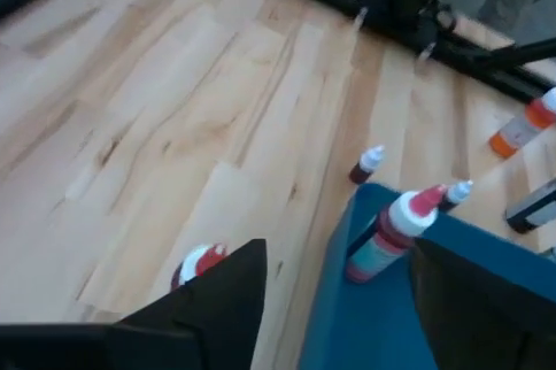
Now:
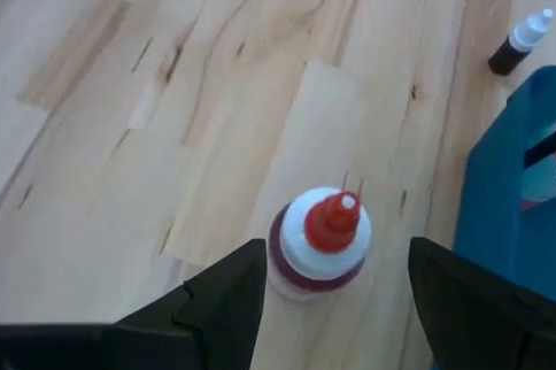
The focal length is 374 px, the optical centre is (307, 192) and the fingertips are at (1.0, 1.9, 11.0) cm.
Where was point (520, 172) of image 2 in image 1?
[353, 249]
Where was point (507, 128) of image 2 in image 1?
[345, 220]
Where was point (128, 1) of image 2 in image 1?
[80, 100]
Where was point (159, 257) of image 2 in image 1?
[76, 301]
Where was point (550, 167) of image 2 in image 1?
[372, 246]
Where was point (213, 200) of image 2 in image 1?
[126, 259]
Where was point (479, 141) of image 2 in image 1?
[335, 228]
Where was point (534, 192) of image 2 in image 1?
[366, 263]
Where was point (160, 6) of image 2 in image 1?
[107, 106]
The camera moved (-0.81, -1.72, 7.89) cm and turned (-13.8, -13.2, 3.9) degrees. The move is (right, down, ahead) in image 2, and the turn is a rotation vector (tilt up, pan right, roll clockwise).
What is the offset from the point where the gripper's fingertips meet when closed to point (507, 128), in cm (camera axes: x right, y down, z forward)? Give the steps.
Same point in image 1: (345, 220)
Lens distortion: small
With the camera's turn undone = (345, 220) rotated by (13.8, 13.2, -3.9) degrees = (436, 122)
Parallax in x = 436 − 507 = -71 px
Pixels from centre = 436 − 307 = 129 px
Depth = (focal length × move right − pixels from centre × move ahead) / parallax = (374 × (-0.81) − 129 × 7.89) / (-71) = (-302.94 − 1017.81) / (-71) = -1320.75 / (-71) = 18.6 cm
Right of the camera ≈ 10.1 cm
Down from the camera ≈ -3.2 cm
Offset = (right, down, depth) − fingertips = (10.1, -3.2, 18.6) − (1.0, 1.9, 11.0) = (9.1, -5.1, 7.6) cm
Between the fingers? no
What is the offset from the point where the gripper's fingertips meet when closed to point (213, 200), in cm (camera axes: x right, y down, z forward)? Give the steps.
Same point in image 1: (126, 259)
Lens distortion: small
With the camera's turn undone = (126, 259) rotated by (13.8, 13.2, -3.9) degrees = (227, 175)
Parallax in y = 175 − 200 = -25 px
Pixels from centre = 175 − 192 = -17 px
Depth = (focal length × move down − pixels from centre × move ahead) / parallax = (374 × (-1.72) − (-17) × 7.89) / (-25) = (-643.28 − (-134.13)) / (-25) = -509.15 / (-25) = 20.4 cm
Right of the camera = (x − centre x) × depth / focal length = (213 − 307) × 20.4 / 374 = -5.1 cm
Down from the camera = (y − centre y) × depth / focal length = (200 − 192) × 20.4 / 374 = 0.4 cm
Offset = (right, down, depth) − fingertips = (-5.1, 0.4, 20.4) − (1.0, 1.9, 11.0) = (-6.1, -1.5, 9.4) cm
Between the fingers? no
